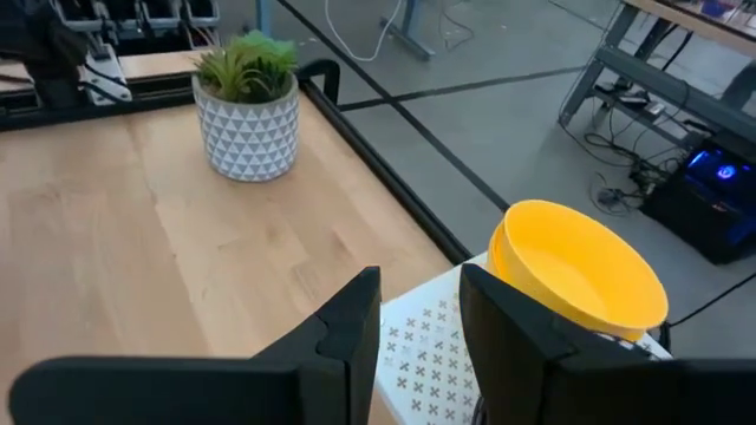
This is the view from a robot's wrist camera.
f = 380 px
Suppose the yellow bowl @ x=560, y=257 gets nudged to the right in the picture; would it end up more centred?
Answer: no
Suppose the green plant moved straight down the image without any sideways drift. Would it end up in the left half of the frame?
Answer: yes
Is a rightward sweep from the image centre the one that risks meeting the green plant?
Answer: no
